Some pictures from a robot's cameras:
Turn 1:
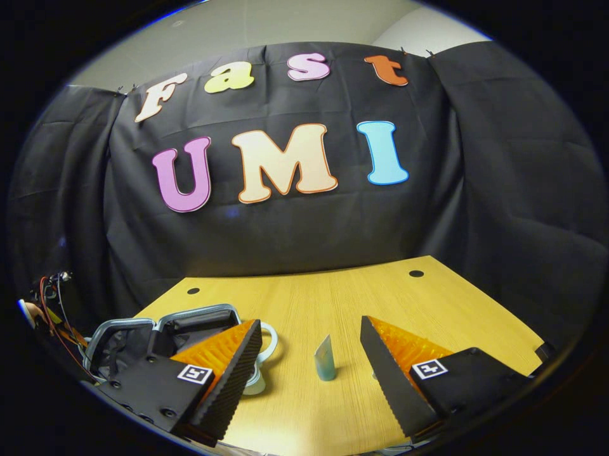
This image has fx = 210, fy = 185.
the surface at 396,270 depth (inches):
28
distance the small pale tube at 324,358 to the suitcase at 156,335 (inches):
16
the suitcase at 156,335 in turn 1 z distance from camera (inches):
13
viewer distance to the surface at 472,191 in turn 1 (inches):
28
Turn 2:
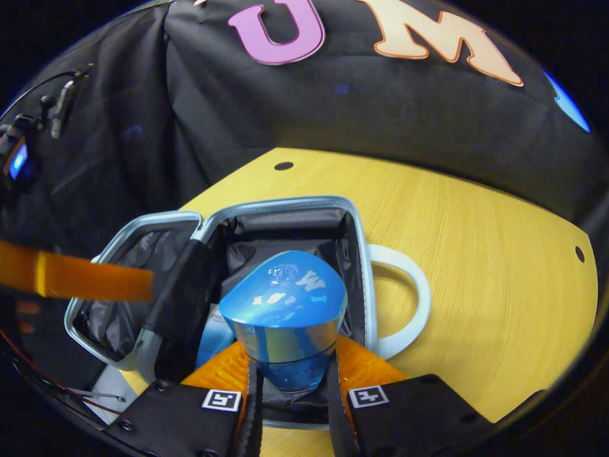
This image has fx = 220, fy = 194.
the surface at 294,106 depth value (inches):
22
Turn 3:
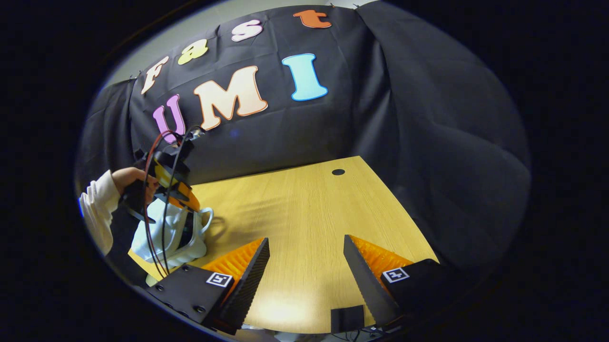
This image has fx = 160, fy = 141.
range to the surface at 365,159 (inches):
30
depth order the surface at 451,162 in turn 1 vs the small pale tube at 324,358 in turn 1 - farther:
surface at 451,162 in turn 1
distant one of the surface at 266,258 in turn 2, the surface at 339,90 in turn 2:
surface at 339,90 in turn 2
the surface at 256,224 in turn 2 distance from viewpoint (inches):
14
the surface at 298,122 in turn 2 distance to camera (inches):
24
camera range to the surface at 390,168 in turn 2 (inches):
21
